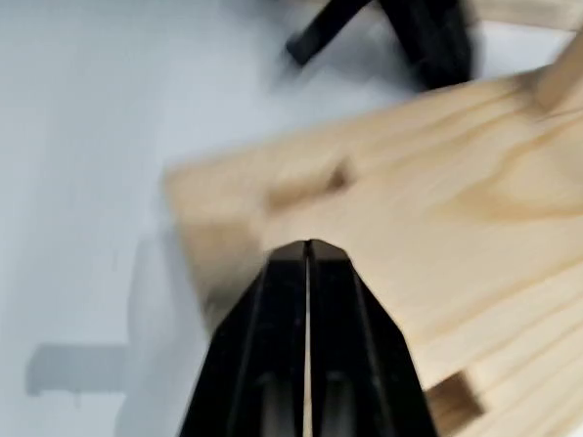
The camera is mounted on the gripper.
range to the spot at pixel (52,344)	110 mm
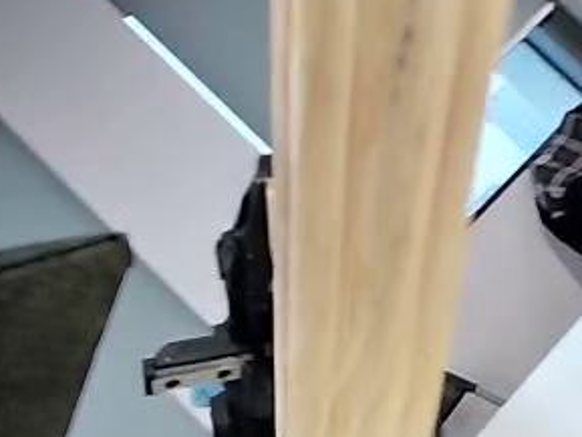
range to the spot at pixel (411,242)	113 mm
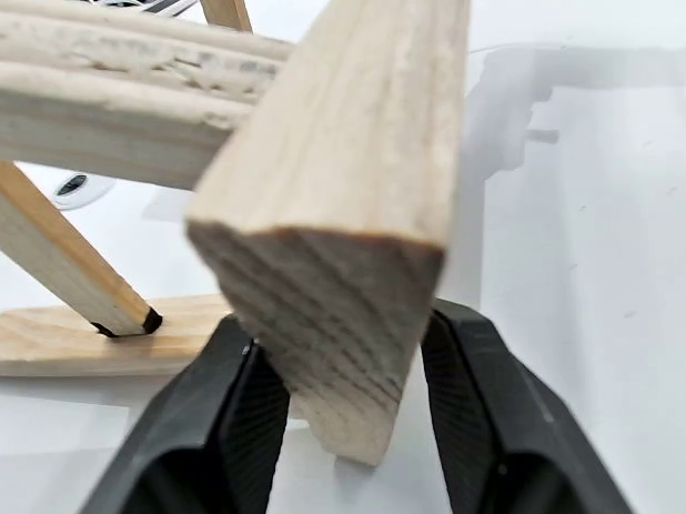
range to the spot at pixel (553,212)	194 mm
